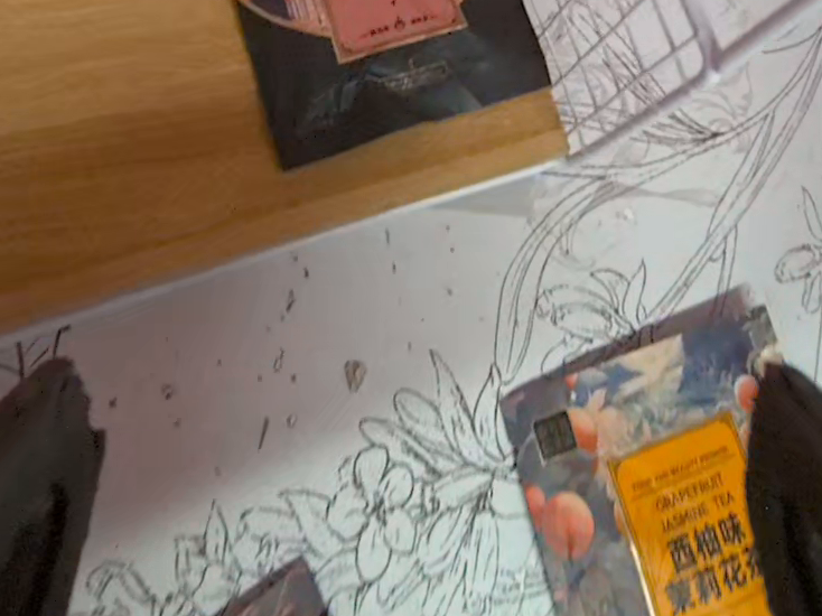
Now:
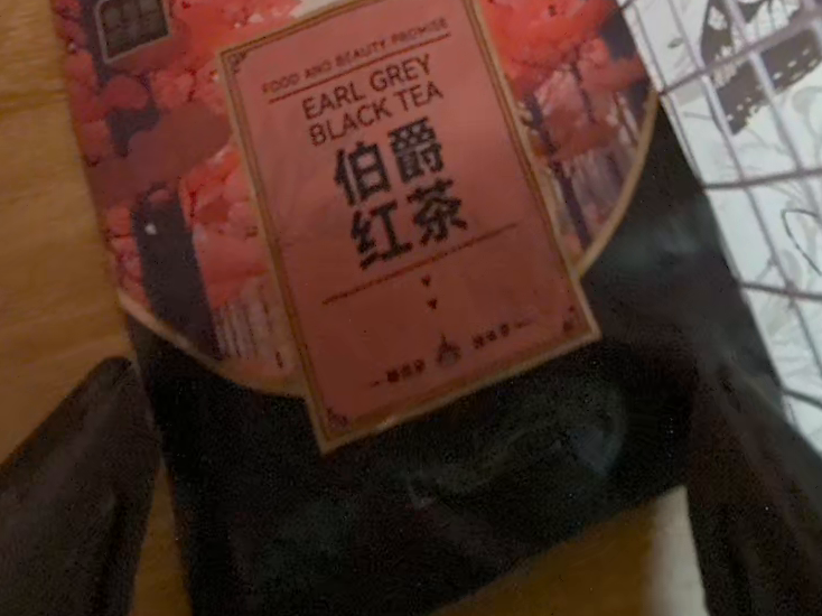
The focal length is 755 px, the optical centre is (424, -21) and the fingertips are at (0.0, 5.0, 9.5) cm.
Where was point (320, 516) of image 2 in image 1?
[336, 92]
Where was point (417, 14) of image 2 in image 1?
out of view
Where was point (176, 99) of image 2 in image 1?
out of view
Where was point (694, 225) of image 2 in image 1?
out of view
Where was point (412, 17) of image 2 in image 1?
out of view
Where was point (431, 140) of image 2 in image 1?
out of view
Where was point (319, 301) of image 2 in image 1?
out of view
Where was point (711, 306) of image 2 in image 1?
[519, 28]
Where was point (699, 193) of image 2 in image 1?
out of view
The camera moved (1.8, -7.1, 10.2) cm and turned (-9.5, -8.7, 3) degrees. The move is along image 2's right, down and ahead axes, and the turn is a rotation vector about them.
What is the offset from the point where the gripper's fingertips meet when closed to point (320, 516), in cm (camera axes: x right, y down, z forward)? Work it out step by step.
In image 1: (336, 92)
Lens distortion: small
Corrected for the turn = (336, 92) rotated by (9.5, 8.7, -3) degrees = (454, -33)
Parallax in y = -33 - 516 = -549 px
Pixels from centre = -33 - (-21) = -12 px
Depth = (focal length * move down - pixels from centre * move ahead) / parallax = (755 * (-7.1) - (-12) * 10.2) / (-549) = (-5360.5 - (-122.4)) / (-549) = -5238.1 / (-549) = 9.5 cm
Right of the camera ≈ -1.3 cm
Down from the camera ≈ 6.4 cm
Offset = (right, down, depth) - fingertips = (-1.3, 6.4, 9.5) - (0.0, 5.0, 9.5) = (-1.3, 1.4, 0.0) cm
Is that point where the fingertips would close? maybe
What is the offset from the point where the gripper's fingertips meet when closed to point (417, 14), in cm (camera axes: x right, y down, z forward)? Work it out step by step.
In image 1: out of view, so can't triangulate
Depth by eye ≈ 11.4 cm
Right of the camera = (x - centre x) * depth / focal length = (417 - 424) * 11.4 / 755 = -0.1 cm
Down from the camera = (y - centre y) * depth / focal length = (14 - (-21)) * 11.4 / 755 = 0.5 cm
Offset = (right, down, depth) - fingertips = (-0.1, 0.5, 11.4) - (0.0, 5.0, 9.5) = (-0.1, -4.5, 1.9) cm
Is that point where the fingertips would close? no
